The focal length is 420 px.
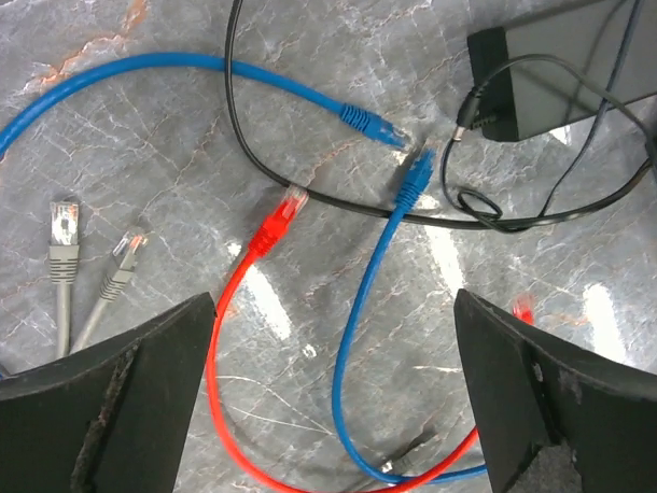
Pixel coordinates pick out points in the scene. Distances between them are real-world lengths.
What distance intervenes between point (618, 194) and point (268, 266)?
0.722ft

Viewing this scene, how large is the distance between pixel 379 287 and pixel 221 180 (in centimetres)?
11.7

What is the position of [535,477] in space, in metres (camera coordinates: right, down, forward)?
(0.045, 0.050, 0.089)

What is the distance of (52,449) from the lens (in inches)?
2.62

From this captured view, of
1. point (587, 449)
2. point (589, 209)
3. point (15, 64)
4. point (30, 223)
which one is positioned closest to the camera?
point (587, 449)

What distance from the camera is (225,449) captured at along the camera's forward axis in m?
0.287

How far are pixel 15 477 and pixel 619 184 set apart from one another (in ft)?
1.095

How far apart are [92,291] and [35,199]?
0.184 feet

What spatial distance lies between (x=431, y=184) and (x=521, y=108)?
6.4cm

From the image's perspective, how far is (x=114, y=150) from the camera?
0.217 meters

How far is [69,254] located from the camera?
225 millimetres

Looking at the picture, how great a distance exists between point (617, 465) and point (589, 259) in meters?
0.270

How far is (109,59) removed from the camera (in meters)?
0.205

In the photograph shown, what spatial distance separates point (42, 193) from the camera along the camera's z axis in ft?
0.712

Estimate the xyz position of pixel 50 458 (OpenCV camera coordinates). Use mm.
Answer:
(-44, 33, 66)

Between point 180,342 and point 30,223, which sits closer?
point 180,342

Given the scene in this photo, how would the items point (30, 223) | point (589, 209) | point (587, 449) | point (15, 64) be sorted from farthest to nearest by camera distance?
point (589, 209) > point (30, 223) > point (15, 64) > point (587, 449)

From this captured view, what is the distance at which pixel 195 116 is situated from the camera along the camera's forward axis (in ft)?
0.718

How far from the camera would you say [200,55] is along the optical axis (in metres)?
0.207

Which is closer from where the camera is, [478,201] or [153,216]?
[153,216]

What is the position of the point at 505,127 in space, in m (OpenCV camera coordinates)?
(0.094, -0.063, 0.222)

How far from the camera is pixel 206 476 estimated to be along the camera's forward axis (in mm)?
291

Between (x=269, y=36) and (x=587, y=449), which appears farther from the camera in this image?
(x=269, y=36)
